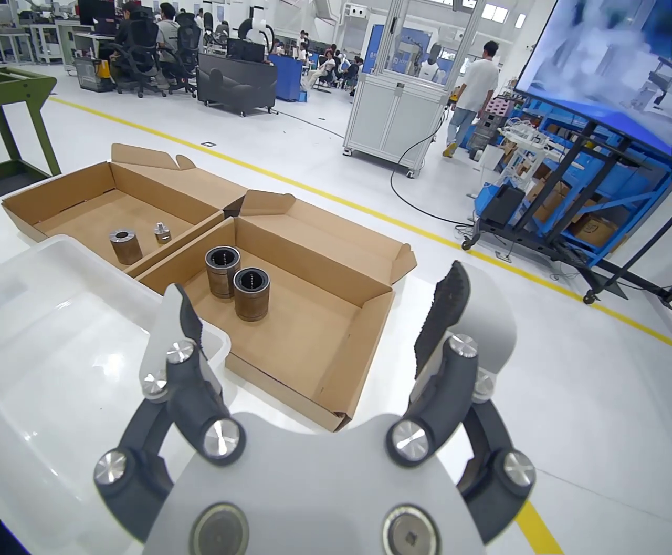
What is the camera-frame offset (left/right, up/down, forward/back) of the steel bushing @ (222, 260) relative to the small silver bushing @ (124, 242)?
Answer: 162 mm right, then 31 mm down, then 6 mm forward
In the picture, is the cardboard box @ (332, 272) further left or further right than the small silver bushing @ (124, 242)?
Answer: right
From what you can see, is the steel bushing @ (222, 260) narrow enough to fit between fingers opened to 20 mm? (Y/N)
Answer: N
